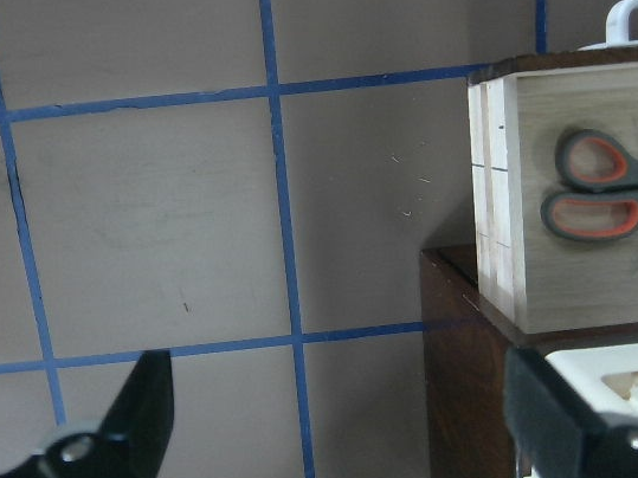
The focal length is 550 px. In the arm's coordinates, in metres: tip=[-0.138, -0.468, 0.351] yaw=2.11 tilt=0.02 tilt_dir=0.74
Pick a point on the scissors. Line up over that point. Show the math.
Scissors: at (599, 186)
Spot straight below the gripper: (305, 218)
Gap right in the picture: about 0.190 m
Gap up in the picture: about 0.041 m
Picture right, in the arm's axes = (cos(yaw), sin(yaw)) = (cos(2.11), sin(2.11)) = (-0.513, 0.858)
Picture up, in the arm's axes = (-sin(yaw), cos(yaw)) = (-0.858, -0.513)
Move = gap right * picture right + gap up * picture up = 0.190 * (-0.513, 0.858) + 0.041 * (-0.858, -0.513) = (-0.133, 0.142) m
Goal = tip + move = (-0.138, -0.468) + (-0.133, 0.142) = (-0.271, -0.326) m
Length of the move = sqrt((-0.133)^2 + 0.142^2) = 0.195 m
Lined up to begin with (within 0.02 m)? 0.195 >= 0.02, so no
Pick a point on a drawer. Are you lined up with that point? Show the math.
Drawer: at (497, 191)
Spot straight below the gripper: (305, 218)
Gap right in the picture: about 0.131 m
Gap up in the picture: about 0.037 m
Picture right, in the arm's axes = (cos(yaw), sin(yaw)) = (cos(2.11), sin(2.11)) = (-0.513, 0.858)
Picture up, in the arm's axes = (-sin(yaw), cos(yaw)) = (-0.858, -0.513)
Move = gap right * picture right + gap up * picture up = 0.131 * (-0.513, 0.858) + 0.037 * (-0.858, -0.513) = (-0.099, 0.093) m
Goal = tip + move = (-0.138, -0.468) + (-0.099, 0.093) = (-0.237, -0.375) m
Length of the move = sqrt((-0.099)^2 + 0.093^2) = 0.136 m
Lined up (within 0.02 m)? 0.136 >= 0.02, so no
